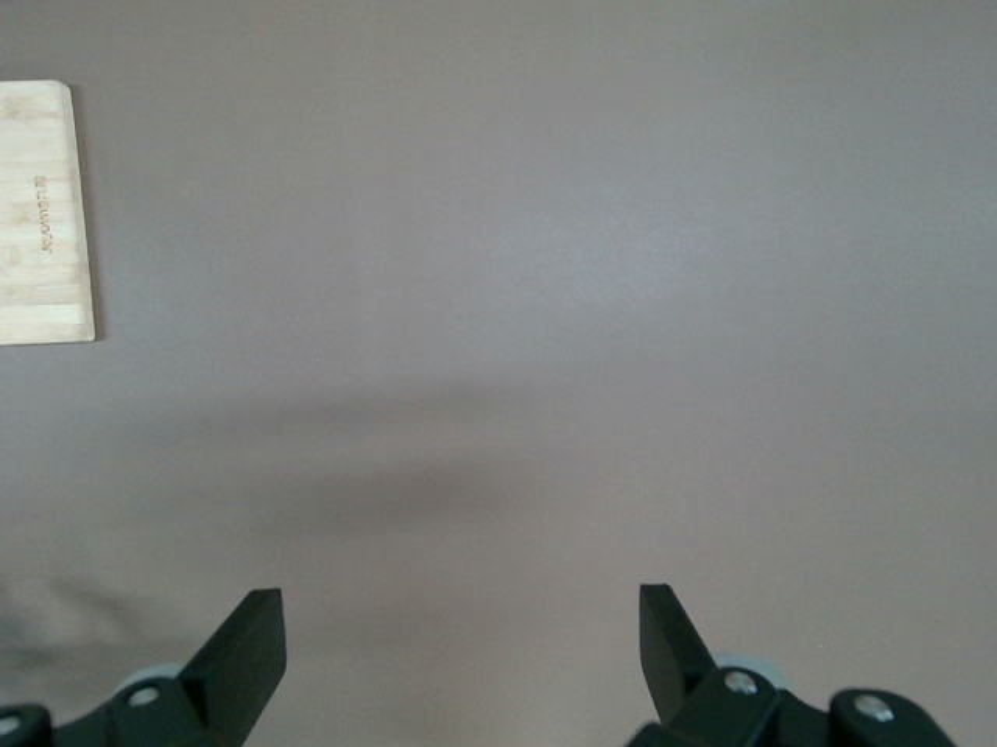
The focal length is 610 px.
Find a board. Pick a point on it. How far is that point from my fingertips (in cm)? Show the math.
Where the fingertips would meet: pixel (462, 595), depth ~ 16.4 cm
Board: pixel (47, 304), depth ~ 56.3 cm
Forward = object depth - fingertip depth = 56.3 - 16.4 = 39.9 cm
Right of the fingertips ~ -41.9 cm
Down from the fingertips ~ -12.8 cm
Distance = sqrt(forward**2 + right**2 + down**2) = sqrt(39.9**2 + (-41.9)**2 + (-12.8)**2) = 59.3 cm
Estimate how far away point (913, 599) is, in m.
0.595
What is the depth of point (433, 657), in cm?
60.8
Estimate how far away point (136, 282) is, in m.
0.575
